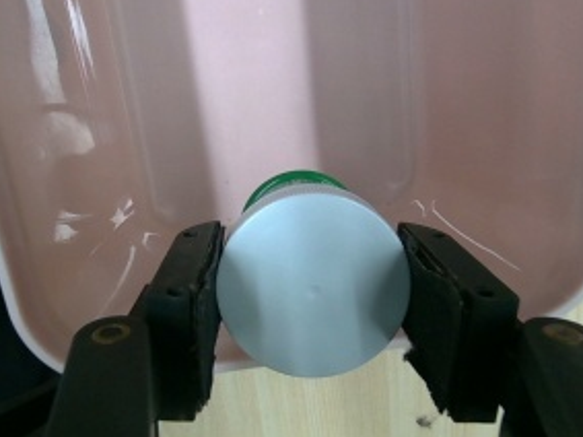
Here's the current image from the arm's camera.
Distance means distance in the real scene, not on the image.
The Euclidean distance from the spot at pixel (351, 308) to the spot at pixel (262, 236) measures 0.8 inches.
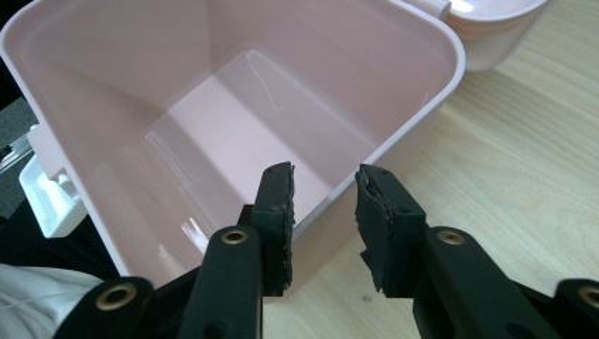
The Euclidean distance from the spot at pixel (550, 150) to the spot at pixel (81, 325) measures 11.2 inches.
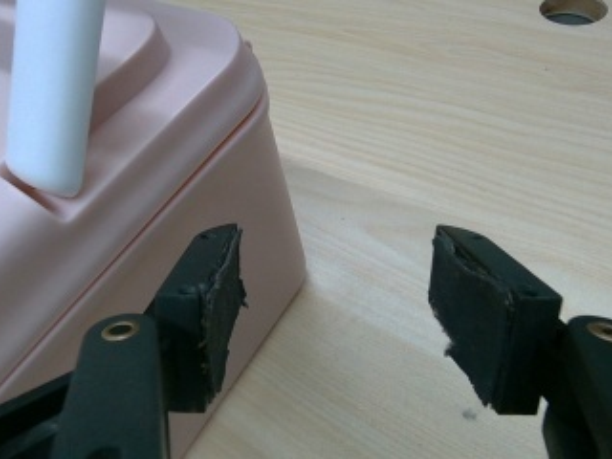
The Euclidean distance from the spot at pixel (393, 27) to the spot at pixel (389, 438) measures 13.1 inches.
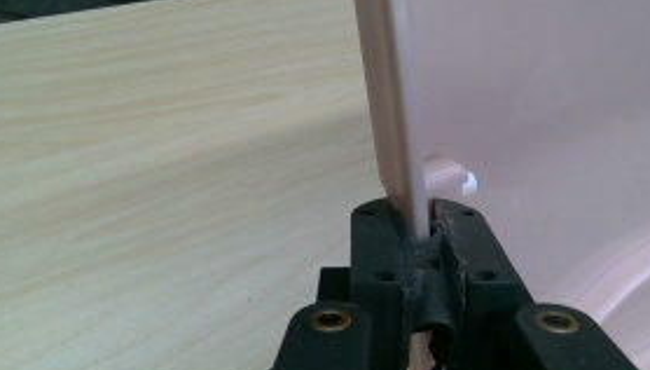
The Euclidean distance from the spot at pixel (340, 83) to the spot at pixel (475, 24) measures 8.6 inches.
